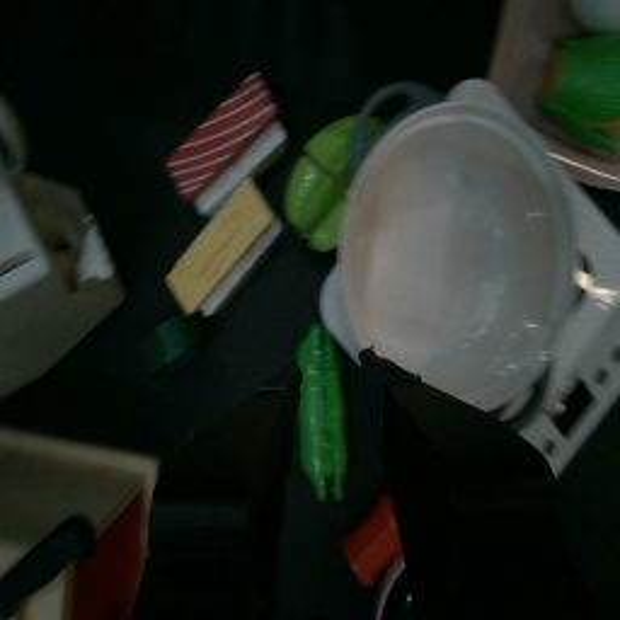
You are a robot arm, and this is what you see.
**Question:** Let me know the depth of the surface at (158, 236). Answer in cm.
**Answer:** About 27.9 centimetres.

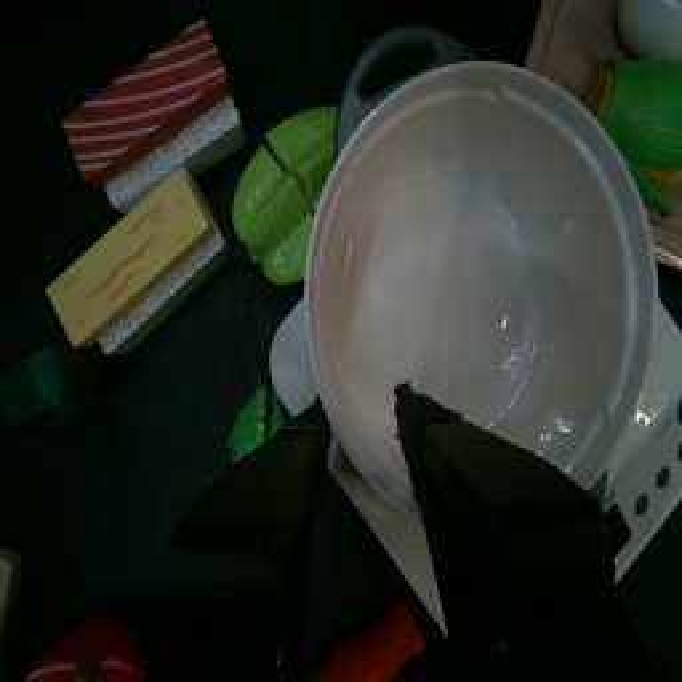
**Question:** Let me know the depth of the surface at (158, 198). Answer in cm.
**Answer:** About 18.5 centimetres.

